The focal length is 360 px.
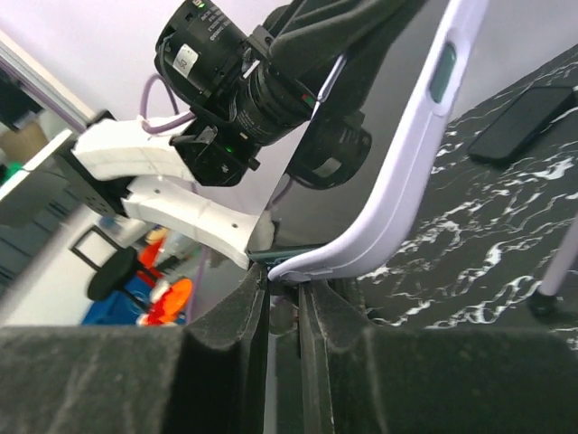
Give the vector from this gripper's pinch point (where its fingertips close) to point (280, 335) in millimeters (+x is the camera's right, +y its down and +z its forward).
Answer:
(-13, 161, 405)

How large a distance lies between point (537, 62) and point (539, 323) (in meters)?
0.52

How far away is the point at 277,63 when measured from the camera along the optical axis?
0.18 meters

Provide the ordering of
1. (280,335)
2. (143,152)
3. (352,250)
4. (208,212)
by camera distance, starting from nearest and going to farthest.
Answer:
1. (352,250)
2. (143,152)
3. (208,212)
4. (280,335)

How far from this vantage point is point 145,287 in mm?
2244

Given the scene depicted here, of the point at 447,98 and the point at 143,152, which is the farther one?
the point at 143,152

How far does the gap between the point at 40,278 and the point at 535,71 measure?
2.56m

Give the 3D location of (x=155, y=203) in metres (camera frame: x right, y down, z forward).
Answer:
(-0.182, -0.023, 0.481)

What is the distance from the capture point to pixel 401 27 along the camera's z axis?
11.9 centimetres

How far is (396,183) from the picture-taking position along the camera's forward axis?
0.230 ft

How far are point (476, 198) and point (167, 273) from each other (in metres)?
0.85

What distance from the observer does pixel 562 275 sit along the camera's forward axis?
0.31 meters

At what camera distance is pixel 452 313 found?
0.40 metres

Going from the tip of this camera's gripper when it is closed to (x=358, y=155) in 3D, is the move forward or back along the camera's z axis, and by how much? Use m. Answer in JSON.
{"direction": "back", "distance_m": 0.060}

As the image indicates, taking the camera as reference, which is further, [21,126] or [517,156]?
[21,126]

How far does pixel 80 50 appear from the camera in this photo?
62.0cm

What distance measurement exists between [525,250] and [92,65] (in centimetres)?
73.8

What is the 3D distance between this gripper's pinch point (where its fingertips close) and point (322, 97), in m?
0.08

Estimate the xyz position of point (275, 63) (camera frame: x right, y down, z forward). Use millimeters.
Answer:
(-7, -83, 186)

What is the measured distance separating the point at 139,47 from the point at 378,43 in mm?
617

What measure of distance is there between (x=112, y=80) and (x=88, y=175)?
0.998 ft

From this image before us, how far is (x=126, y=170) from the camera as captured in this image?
42.3 cm

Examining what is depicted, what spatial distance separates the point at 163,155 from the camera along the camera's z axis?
36.3 centimetres

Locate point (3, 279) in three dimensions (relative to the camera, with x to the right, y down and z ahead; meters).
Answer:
(-1.621, 0.335, 1.981)

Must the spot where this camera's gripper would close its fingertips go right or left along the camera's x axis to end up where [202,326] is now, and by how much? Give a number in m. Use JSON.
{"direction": "left", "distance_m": 0.018}

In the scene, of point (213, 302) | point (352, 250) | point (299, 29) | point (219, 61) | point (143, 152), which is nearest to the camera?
point (352, 250)
